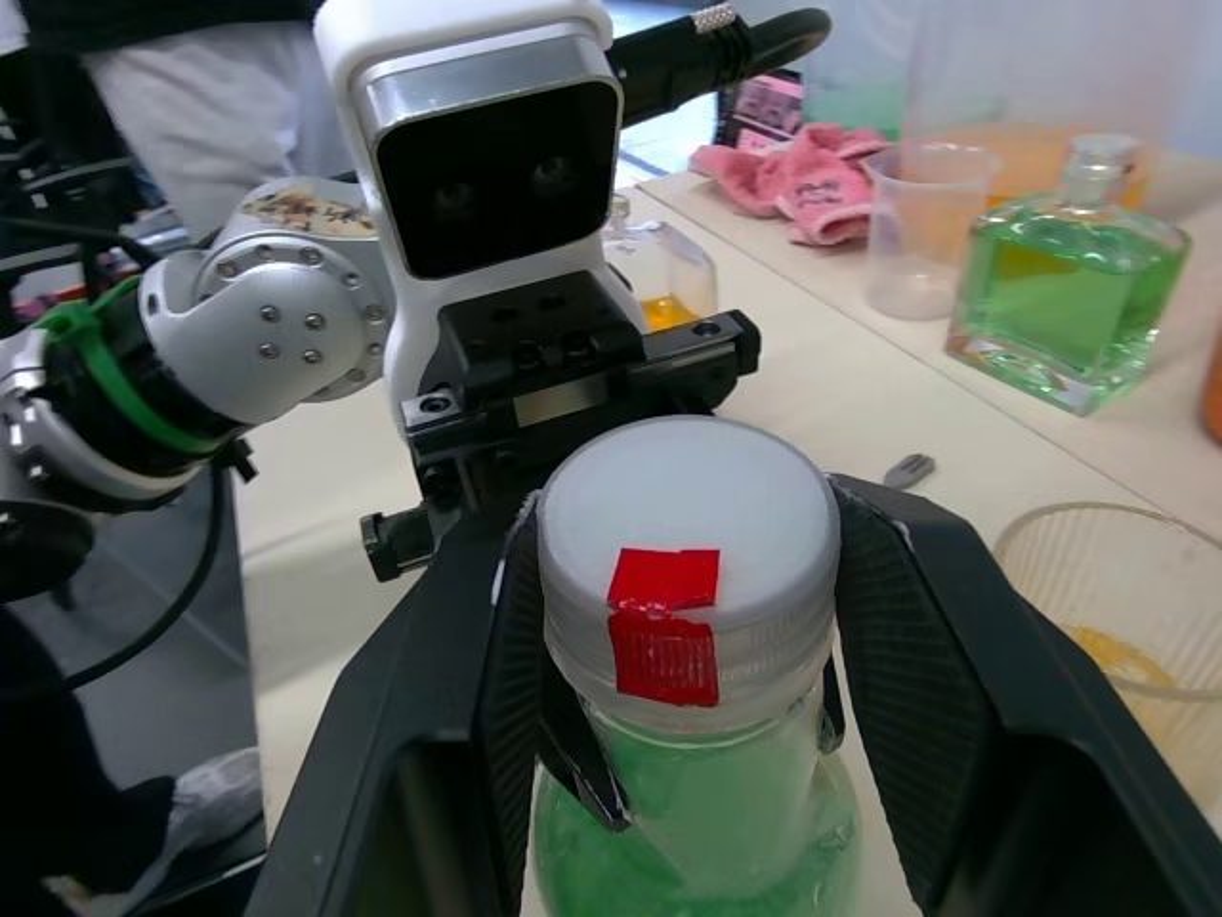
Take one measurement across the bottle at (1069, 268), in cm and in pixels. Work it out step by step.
Actual size ~ 13.2 cm
Edges: (1024, 390), (1119, 136)
Apparent size = sqrt((1119 - 1024)**2 + (390 - 136)**2) = 271 px
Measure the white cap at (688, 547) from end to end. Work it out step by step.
Actual size ~ 4.0 cm
Edges: (688, 417), (688, 732)
Apparent size = 732 - 417 = 315 px
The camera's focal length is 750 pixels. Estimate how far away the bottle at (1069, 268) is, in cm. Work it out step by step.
Depth = focal length * actual size / apparent size = 750 * 13.2 / 271 = 36.5 cm
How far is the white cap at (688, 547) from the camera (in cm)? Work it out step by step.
Depth = focal length * actual size / apparent size = 750 * 4.0 / 315 = 9.5 cm
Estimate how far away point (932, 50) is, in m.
0.490
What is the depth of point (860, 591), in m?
0.083
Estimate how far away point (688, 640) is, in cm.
7.7
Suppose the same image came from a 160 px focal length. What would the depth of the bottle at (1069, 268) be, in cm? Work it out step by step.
Depth = focal length * actual size / apparent size = 160 * 13.2 / 271 = 7.8 cm
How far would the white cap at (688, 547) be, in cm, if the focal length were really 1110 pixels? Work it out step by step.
Depth = focal length * actual size / apparent size = 1110 * 4.0 / 315 = 14.1 cm
